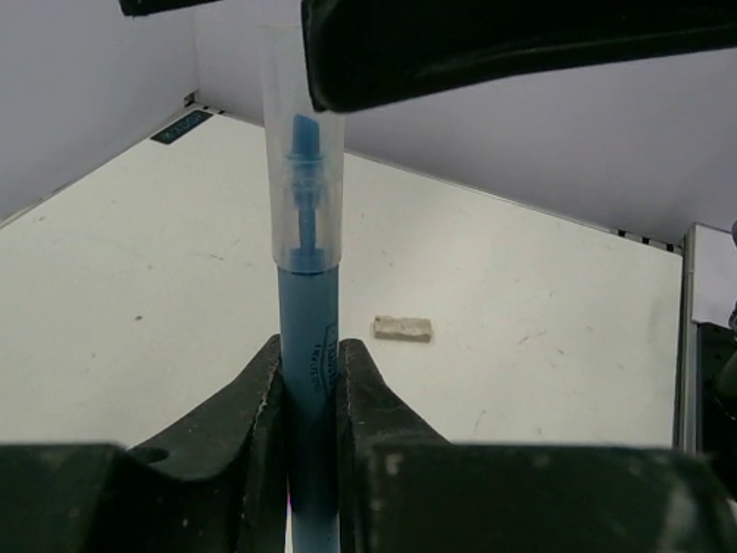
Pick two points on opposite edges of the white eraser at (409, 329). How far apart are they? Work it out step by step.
Real size ≈ 5.6 cm
Edge pixels: (372, 326), (431, 331)
Size in pixels = √((431 − 372)² + (331 − 326)²) = 59 px
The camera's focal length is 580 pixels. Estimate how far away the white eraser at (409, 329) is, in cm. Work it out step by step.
Distance from the camera = focal length × real size / size in pixels = 580 × 5.6 / 59 = 55.1 cm
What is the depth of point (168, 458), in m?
0.073
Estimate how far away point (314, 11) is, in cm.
6.8
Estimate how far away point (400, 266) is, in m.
0.633
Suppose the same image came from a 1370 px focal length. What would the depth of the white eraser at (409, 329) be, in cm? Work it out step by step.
Distance from the camera = focal length × real size / size in pixels = 1370 × 5.6 / 59 = 130.0 cm
